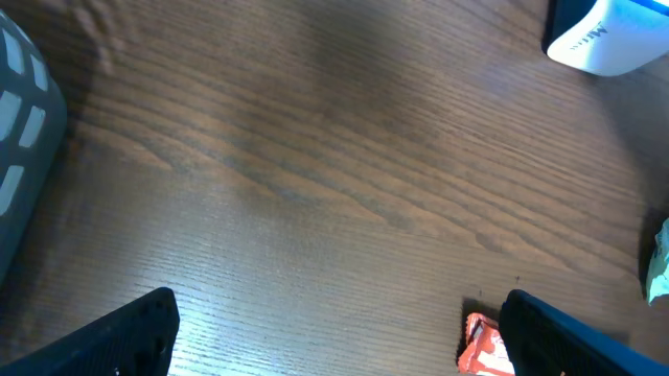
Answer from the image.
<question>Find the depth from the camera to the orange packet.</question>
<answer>The camera is 26.3 cm from the orange packet.</answer>
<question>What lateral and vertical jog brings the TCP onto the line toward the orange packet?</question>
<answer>Jog 11.5 cm to the right and 16.4 cm down.</answer>
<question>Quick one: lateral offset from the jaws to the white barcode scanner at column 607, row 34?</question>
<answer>Roughly 22.0 cm to the right.</answer>
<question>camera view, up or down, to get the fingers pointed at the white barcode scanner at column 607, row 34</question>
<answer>Direction: up.</answer>
